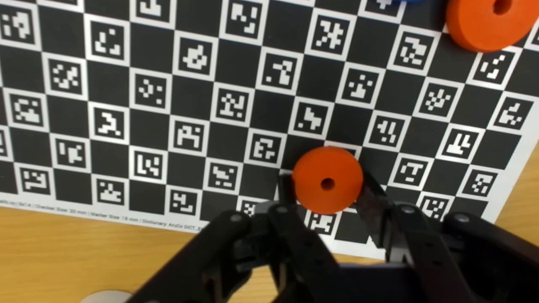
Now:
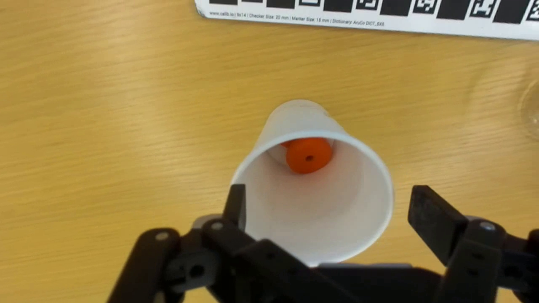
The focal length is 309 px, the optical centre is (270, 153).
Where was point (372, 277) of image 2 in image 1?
on the gripper
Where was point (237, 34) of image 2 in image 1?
[28, 218]
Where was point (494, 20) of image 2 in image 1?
[336, 236]
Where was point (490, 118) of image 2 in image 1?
out of view
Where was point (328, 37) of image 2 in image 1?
[145, 230]
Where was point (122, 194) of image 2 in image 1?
out of view
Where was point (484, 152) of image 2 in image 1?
out of view
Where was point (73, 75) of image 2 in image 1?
out of view
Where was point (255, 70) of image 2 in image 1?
[55, 256]
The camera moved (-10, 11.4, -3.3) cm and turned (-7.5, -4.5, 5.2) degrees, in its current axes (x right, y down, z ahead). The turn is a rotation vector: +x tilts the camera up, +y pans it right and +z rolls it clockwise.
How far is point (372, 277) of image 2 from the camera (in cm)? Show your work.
Match in image 1: it moves with the camera, so can't triangulate
Estimated depth: about 9.1 cm
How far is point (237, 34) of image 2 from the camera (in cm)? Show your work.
Match in image 1: (28, 218)
Lens distortion: small
With the camera's turn undone = (28, 218) rotated by (7.5, 4.5, -5.2) degrees = (74, 193)
Parallax in x = 74 - 237 = -163 px
Pixels from centre = 74 - 270 = -196 px
Depth = (focal length * move right - pixels from centre * move ahead) / parallax = (309 * (-10) - (-196) * (-3.3)) / (-163) = (-3090 - 646.8) / (-163) = -3736.8 / (-163) = 22.9 cm
